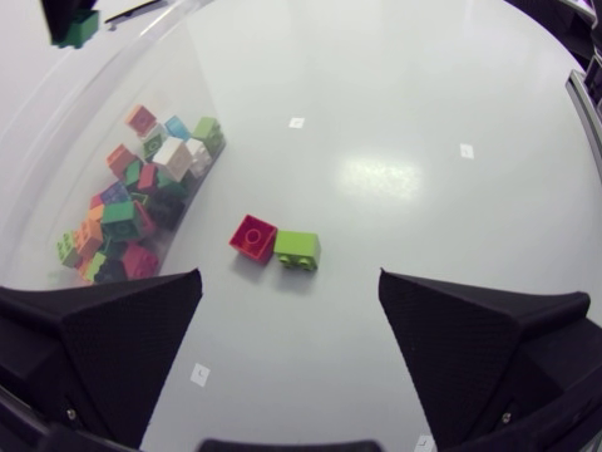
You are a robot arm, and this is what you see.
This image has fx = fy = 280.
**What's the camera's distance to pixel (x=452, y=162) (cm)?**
Approx. 26.0 cm

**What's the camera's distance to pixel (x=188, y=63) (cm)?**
Approx. 21.0 cm

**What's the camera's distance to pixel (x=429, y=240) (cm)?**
Approx. 23.3 cm

